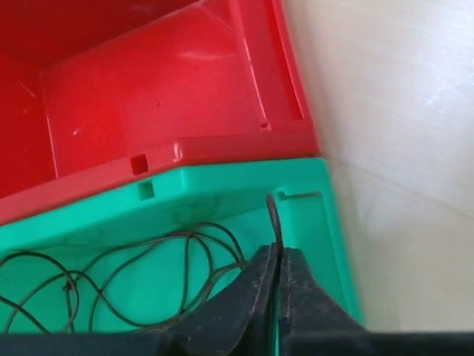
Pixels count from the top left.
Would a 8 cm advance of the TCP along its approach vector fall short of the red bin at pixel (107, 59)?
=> yes
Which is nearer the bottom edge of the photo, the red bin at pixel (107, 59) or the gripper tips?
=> the gripper tips
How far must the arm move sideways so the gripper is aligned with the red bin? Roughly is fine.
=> left: 11 cm
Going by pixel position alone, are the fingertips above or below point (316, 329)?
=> above
